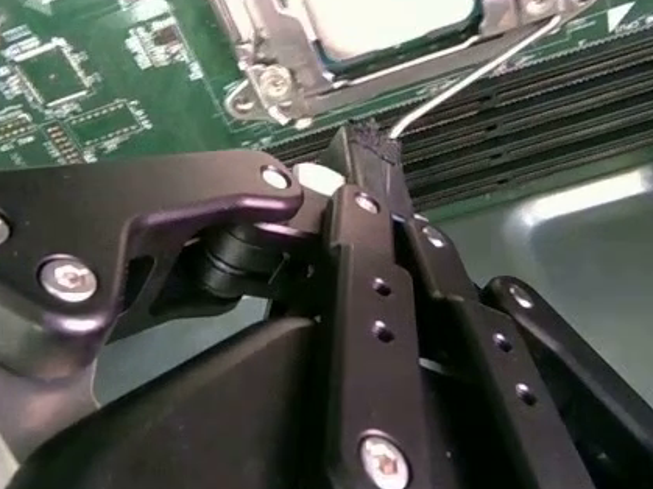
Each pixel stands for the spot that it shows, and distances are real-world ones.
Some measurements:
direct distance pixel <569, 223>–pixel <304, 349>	5 inches.
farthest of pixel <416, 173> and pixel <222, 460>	Pixel <416, 173>.
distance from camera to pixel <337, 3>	6 inches.
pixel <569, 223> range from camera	8 inches.
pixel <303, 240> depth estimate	5 inches.
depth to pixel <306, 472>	3 inches.
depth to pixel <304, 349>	3 inches.
